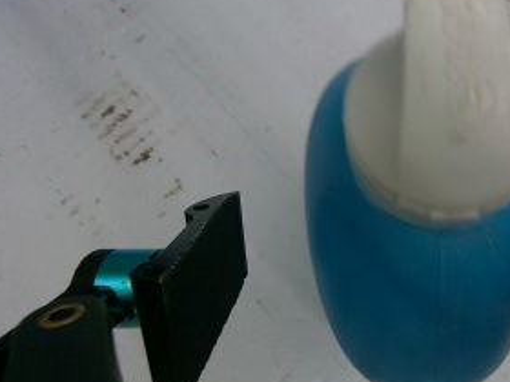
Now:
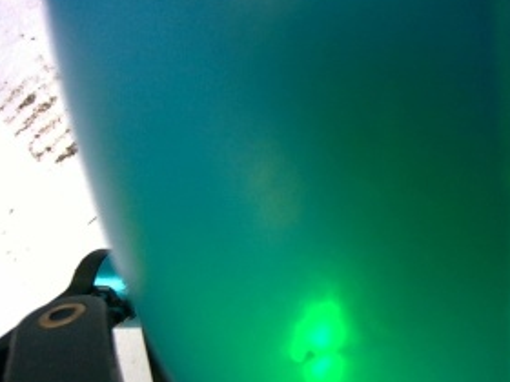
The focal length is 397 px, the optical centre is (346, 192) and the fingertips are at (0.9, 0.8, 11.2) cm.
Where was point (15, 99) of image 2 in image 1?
[98, 108]
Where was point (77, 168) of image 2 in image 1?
[149, 171]
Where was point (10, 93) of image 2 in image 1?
[94, 103]
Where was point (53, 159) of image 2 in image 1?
[130, 162]
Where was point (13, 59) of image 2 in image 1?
[96, 73]
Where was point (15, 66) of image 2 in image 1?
[97, 79]
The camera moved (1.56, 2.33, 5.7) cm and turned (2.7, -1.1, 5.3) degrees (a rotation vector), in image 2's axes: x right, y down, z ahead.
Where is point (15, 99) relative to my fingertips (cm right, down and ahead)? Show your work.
Same point in image 1: (98, 108)
Lens distortion: small
Corrected for the turn = (98, 108) rotated by (-2.7, 1.1, -5.3) degrees = (105, 151)
Disparity in x = 105 - 15 = 90 px
Pixels from centre = 105 - 346 = -241 px
Depth = (focal length · move right - pixels from centre · move ahead) / disparity = (397 · 1.56 - (-241) · 5.7) / 90 = (619.32 - (-1373.7)) / 90 = 1993.02 / 90 = 22.1 cm
Right of the camera ≈ -18.6 cm
Down from the camera ≈ -5.2 cm
From the fingertips = (right, down, depth) - fingertips = (-18.6, -5.2, 22.1) - (0.9, 0.8, 11.2) = (-19.5, -6.0, 10.9) cm
If I closed now, would that point be between the fingertips? no
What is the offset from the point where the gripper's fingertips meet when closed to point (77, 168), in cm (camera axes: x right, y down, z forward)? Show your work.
Same point in image 1: (149, 171)
Lens distortion: small
Corrected for the turn = (149, 171) rotated by (-2.7, 1.1, -5.3) degrees = (158, 208)
Disparity in x = 158 - 77 = 81 px
Pixels from centre = 158 - 346 = -188 px
Depth = (focal length · move right - pixels from centre · move ahead) / disparity = (397 · 1.56 - (-188) · 5.7) / 81 = (619.32 - (-1071.6)) / 81 = 1690.92 / 81 = 20.9 cm
Right of the camera = (x - centre x) · depth / focal length = (77 - 346) · 20.9 / 397 = -14.2 cm
Down from the camera = (y - centre y) · depth / focal length = (168 - 192) · 20.9 / 397 = -1.3 cm
From the fingertips = (right, down, depth) - fingertips = (-14.2, -1.3, 20.9) - (0.9, 0.8, 11.2) = (-15.1, -2.1, 9.7) cm
If I closed now, would that point be between the fingertips? no
